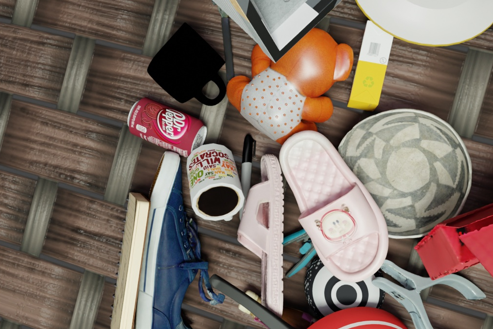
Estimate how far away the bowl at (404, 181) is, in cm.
63.2
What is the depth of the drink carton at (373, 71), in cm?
66.0
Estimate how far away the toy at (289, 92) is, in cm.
66.8
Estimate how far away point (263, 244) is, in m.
0.615
